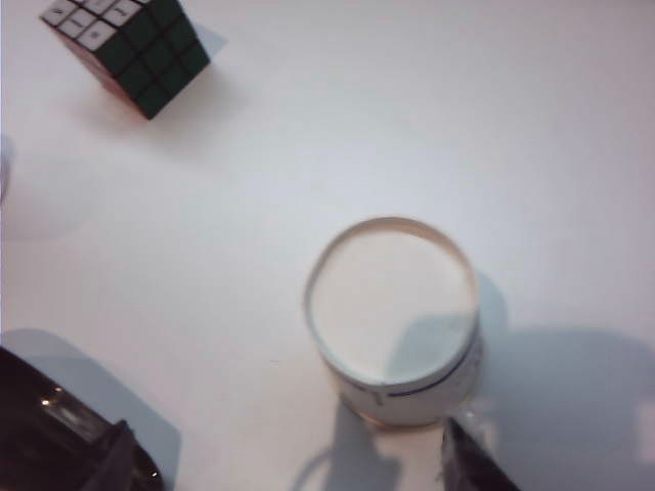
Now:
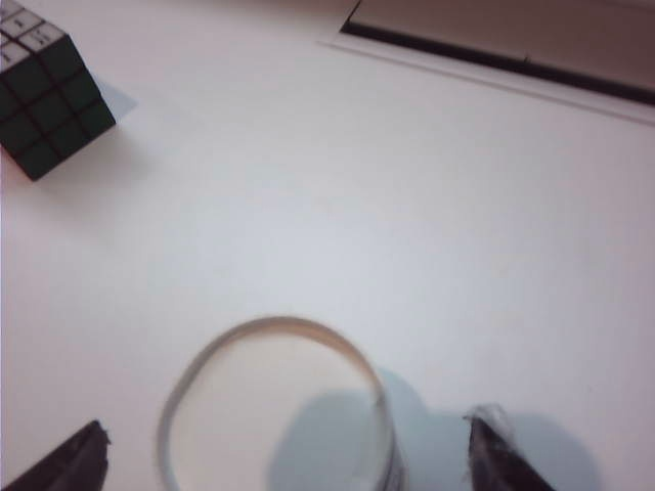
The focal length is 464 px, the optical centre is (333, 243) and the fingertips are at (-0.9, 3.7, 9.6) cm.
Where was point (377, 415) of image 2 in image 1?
[466, 287]
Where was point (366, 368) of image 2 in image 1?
[457, 253]
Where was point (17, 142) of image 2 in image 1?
[135, 86]
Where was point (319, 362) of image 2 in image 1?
[419, 251]
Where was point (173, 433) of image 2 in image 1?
[314, 303]
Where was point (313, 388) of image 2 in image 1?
[415, 270]
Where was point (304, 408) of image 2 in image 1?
[410, 284]
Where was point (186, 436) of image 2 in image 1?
[324, 305]
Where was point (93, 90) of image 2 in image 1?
[191, 33]
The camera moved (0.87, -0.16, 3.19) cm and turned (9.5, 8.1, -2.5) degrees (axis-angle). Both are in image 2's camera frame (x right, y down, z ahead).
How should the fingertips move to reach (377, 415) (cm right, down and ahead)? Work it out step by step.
Match in image 1: (466, 287)
Lens distortion: small
With the camera's turn undone = (466, 287) rotated by (-9.5, -8.1, 2.5) degrees = (396, 369)
Disparity in y = 369 - 415 = -46 px
Pixels from centre = 369 - 243 = 126 px
Depth = (focal length * move down - pixels from centre * move ahead) / disparity = (464 * (-0.16) - 126 * 3.19) / (-46) = (-74.24 - 401.94) / (-46) = -476.18 / (-46) = 10.4 cm
Right of the camera = (x - centre x) * depth / focal length = (377 - 333) * 10.4 / 464 = 1.0 cm
Down from the camera = (y - centre y) * depth / focal length = (415 - 243) * 10.4 / 464 = 3.9 cm
Offset = (right, down, depth) - fingertips = (1.0, 3.9, 10.4) - (-0.9, 3.7, 9.6) = (1.9, 0.2, 0.8) cm
If I closed now, would that point be between the fingertips? maybe
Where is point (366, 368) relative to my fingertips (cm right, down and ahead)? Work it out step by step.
Match in image 1: (457, 253)
Lens distortion: small
With the camera's turn undone = (457, 253) rotated by (-9.5, -8.1, 2.5) degrees = (388, 334)
Disparity in y = 334 - 368 = -34 px
Pixels from centre = 334 - 243 = 91 px
Depth = (focal length * move down - pixels from centre * move ahead) / disparity = (464 * (-0.16) - 91 * 3.19) / (-34) = (-74.24 - 290.29) / (-34) = -364.53 / (-34) = 10.7 cm
Right of the camera = (x - centre x) * depth / focal length = (366 - 333) * 10.7 / 464 = 0.8 cm
Down from the camera = (y - centre y) * depth / focal length = (368 - 243) * 10.7 / 464 = 2.9 cm
Offset = (right, down, depth) - fingertips = (0.8, 2.9, 10.7) - (-0.9, 3.7, 9.6) = (1.7, -0.8, 1.1) cm
If I closed now, would that point be between the fingertips? maybe
